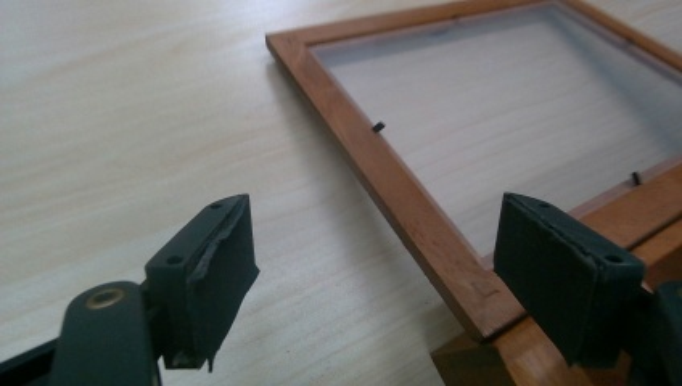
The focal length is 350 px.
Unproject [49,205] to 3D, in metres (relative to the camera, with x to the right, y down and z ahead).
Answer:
(-0.132, 0.005, 0.156)

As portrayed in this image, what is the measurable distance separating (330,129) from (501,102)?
0.14 meters

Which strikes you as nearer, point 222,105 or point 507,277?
point 507,277

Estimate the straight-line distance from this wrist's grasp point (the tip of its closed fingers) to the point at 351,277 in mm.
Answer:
60

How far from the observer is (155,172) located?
172 mm

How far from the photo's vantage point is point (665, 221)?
14.9cm

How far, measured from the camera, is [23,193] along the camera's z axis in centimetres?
15.6

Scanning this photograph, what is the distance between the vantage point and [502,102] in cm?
24.0

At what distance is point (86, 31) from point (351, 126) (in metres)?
0.17

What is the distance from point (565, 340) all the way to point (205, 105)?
192 mm

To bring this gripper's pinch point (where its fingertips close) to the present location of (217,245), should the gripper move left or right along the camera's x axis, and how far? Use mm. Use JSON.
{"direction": "left", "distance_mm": 36}

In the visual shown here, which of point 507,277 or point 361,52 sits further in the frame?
point 361,52

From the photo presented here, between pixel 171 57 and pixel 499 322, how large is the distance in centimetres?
21.8

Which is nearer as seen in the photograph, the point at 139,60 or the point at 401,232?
the point at 401,232

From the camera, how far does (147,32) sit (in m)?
0.21

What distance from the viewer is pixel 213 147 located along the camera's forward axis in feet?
0.60

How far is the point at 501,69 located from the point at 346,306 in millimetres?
208

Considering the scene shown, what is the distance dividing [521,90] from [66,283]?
28.7 cm

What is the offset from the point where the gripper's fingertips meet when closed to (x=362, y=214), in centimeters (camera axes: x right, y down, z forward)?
(0.1, 0.4, 6.7)

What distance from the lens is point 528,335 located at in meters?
0.09

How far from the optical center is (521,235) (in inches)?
3.36

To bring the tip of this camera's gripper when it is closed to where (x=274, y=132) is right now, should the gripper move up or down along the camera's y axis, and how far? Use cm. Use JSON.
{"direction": "up", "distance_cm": 4.1}

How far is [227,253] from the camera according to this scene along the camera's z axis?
78mm

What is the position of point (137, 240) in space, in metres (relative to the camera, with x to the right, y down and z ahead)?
(-0.091, 0.021, 0.155)

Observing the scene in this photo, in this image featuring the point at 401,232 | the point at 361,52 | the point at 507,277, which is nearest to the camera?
the point at 507,277

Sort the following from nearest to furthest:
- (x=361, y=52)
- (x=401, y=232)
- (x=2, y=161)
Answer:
(x=401, y=232), (x=2, y=161), (x=361, y=52)

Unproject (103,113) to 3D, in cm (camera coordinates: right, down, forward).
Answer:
(-12.5, -4.2, 18.2)
